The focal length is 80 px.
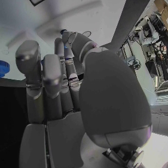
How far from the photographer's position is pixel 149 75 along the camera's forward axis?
105.22 inches

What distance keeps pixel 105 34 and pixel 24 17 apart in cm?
18.4

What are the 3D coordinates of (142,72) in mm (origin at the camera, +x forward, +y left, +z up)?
(2735, -2381, 292)

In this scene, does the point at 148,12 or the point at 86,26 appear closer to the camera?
the point at 86,26

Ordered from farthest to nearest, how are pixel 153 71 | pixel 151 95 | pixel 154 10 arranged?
1. pixel 151 95
2. pixel 153 71
3. pixel 154 10

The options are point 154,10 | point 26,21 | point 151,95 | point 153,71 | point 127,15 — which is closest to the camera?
point 26,21

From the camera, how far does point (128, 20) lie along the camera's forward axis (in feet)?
0.523

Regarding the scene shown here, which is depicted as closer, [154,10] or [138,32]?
[154,10]

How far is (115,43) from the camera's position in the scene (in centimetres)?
27.8

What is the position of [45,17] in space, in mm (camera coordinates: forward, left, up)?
(90, 57, 73)

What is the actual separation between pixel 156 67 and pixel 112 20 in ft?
11.718

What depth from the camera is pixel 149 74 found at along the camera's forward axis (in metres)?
2.663

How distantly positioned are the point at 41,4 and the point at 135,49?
11.199 ft

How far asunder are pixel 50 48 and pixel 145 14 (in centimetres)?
248.4

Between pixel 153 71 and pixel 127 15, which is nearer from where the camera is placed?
pixel 127 15

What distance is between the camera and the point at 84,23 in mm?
121

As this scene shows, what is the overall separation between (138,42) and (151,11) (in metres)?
1.219

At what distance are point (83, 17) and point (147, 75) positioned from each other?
3.704m

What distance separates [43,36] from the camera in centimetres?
11.9

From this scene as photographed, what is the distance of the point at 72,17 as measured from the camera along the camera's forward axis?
0.326ft

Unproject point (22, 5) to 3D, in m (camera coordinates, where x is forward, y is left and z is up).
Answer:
(0.058, 0.075, 0.068)

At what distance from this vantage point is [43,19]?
9.2cm

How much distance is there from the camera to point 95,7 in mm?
97
